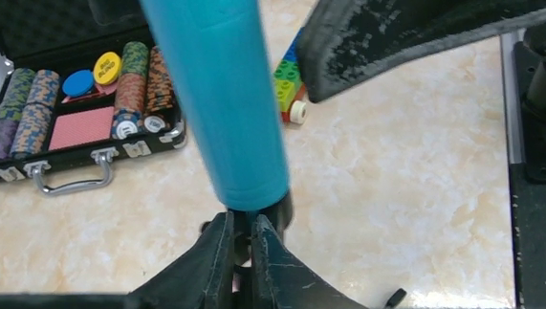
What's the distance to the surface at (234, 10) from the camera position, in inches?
about 5 inches
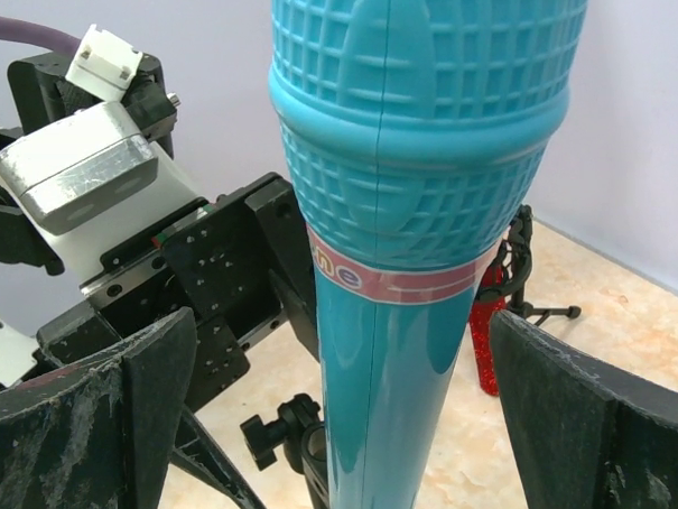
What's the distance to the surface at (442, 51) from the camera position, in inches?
about 3 inches
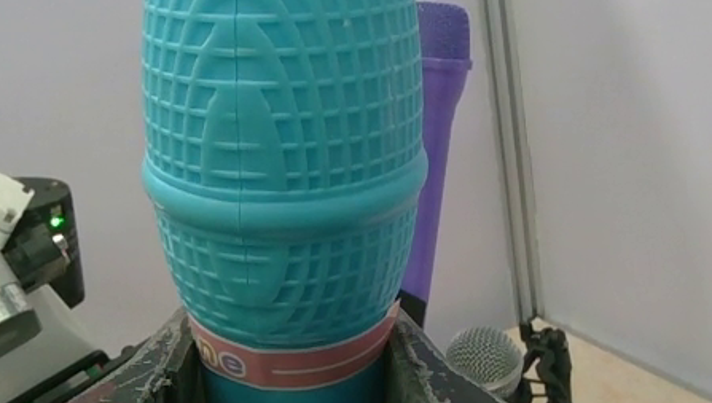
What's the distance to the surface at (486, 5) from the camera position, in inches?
about 36 inches
